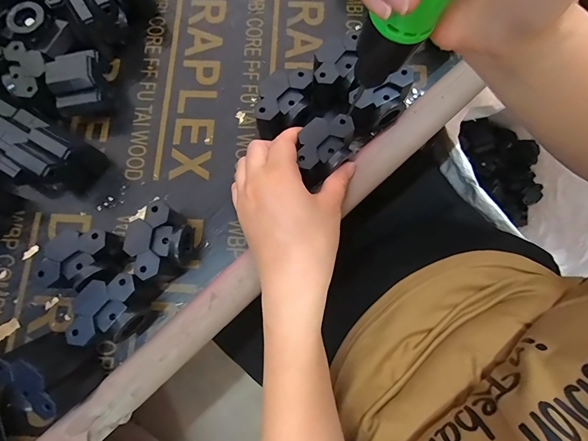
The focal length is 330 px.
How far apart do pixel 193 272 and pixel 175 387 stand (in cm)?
85.1

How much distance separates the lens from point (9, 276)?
0.277 metres

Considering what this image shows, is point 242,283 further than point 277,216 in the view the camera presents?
Yes

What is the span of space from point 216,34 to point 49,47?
148mm

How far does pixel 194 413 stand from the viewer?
0.957 m

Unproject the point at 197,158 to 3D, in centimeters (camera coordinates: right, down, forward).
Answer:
(-8.7, -5.6, 29.8)

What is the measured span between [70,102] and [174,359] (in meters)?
0.232

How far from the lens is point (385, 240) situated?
442mm

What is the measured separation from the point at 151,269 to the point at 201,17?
0.840 ft

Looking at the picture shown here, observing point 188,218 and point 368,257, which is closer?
point 188,218

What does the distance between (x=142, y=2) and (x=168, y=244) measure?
24.7 cm

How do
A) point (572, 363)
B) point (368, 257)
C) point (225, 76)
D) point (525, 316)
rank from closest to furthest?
point (572, 363) → point (525, 316) → point (225, 76) → point (368, 257)

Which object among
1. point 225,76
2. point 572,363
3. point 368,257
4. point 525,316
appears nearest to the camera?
point 572,363

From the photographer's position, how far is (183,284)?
274mm

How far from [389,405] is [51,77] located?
0.406 metres

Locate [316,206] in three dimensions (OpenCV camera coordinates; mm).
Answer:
(16, -10, 230)

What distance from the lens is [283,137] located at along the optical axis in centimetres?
24.8

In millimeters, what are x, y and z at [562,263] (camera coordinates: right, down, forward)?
(518, 84, 636)

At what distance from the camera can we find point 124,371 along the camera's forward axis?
0.254 metres

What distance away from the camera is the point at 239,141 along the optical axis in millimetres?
301

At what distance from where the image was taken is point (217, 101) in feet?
1.019

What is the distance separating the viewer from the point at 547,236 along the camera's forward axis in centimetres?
72.2

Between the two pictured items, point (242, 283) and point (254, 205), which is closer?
point (254, 205)
